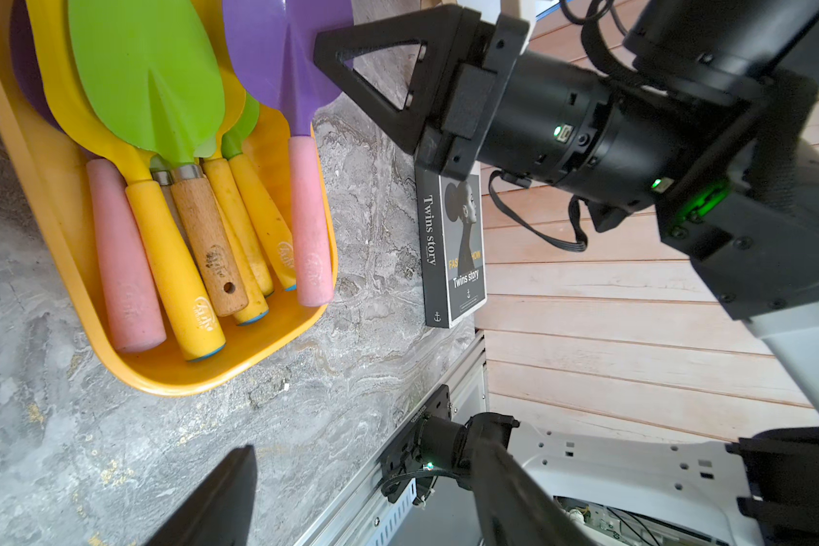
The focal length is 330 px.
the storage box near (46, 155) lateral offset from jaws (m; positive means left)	0.17
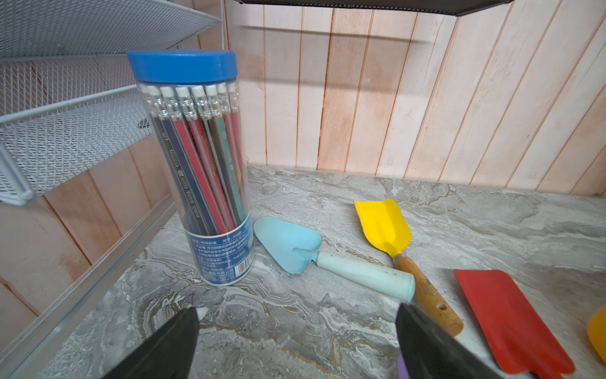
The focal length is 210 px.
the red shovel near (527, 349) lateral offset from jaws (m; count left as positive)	-0.21
